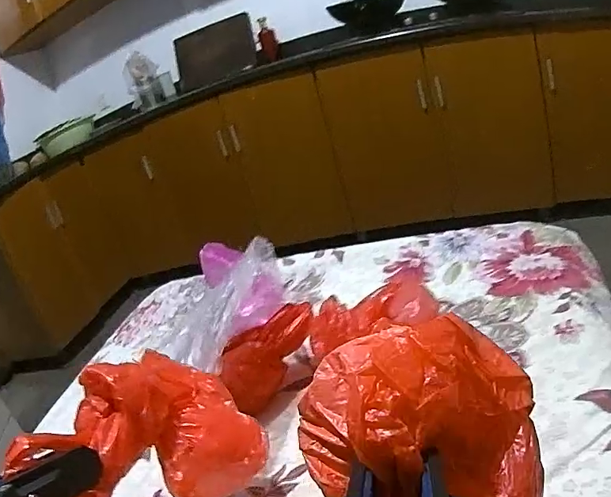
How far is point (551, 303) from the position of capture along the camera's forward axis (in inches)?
14.23

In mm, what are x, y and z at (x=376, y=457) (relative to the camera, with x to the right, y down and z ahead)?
(15, 46, 100)

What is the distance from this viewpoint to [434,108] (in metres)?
1.582

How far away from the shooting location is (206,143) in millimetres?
1870

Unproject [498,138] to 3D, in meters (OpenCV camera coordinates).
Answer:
(0.636, -0.398, 1.555)

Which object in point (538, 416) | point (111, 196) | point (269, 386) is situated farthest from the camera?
point (111, 196)

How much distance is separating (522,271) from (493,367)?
1.105 feet

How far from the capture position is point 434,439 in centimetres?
10.3

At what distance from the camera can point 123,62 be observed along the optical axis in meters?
2.415

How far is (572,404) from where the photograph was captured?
0.840 feet

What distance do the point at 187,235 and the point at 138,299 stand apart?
396mm

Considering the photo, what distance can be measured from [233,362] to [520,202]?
60.32 inches

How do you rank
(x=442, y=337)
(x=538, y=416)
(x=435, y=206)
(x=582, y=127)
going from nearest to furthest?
(x=442, y=337), (x=538, y=416), (x=582, y=127), (x=435, y=206)

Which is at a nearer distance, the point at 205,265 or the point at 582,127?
the point at 205,265

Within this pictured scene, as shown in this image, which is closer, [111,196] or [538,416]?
[538,416]

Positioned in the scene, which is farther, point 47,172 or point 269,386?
point 47,172

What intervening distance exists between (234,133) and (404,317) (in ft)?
5.310

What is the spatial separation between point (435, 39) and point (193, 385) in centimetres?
153.7

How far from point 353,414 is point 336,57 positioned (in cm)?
166.3

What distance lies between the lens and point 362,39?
5.171ft

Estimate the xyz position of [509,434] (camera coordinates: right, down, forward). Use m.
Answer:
(0.053, 0.048, 0.112)

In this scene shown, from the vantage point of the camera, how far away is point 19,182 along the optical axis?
1730 millimetres

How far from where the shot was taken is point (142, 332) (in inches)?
22.43
